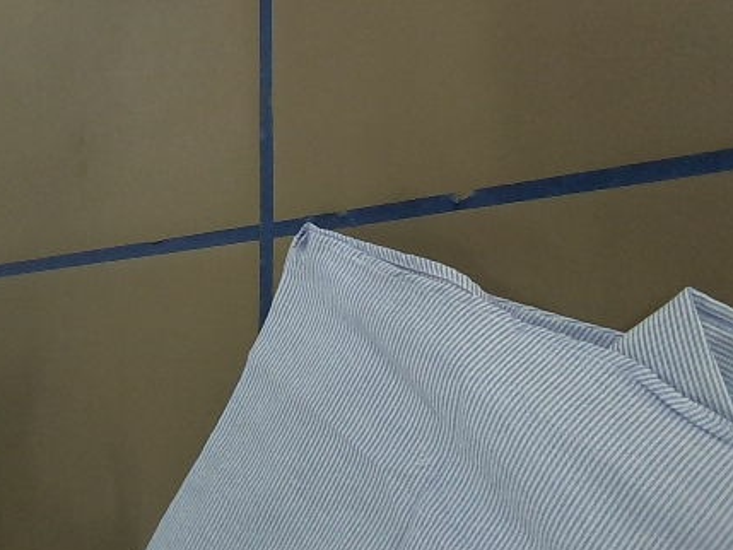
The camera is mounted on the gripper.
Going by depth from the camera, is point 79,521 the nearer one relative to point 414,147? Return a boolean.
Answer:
false
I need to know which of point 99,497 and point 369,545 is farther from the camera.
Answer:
Point 99,497 is further away.
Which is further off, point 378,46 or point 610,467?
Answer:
I'd go with point 378,46.
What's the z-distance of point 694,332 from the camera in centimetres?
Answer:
Its depth is about 34.1 cm.
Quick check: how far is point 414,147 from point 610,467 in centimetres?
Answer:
19.5 cm or so.
